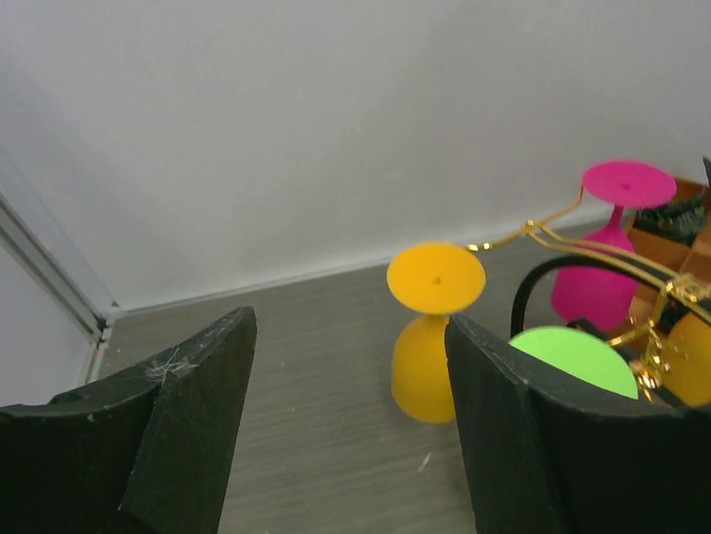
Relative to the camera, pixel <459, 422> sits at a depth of 13.0 centimetres.
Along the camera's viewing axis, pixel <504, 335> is 60.1 centimetres out.
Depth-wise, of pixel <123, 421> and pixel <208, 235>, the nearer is pixel <123, 421>.
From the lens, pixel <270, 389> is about 58.2 centimetres away.
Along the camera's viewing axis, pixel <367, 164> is 62.4 centimetres out.
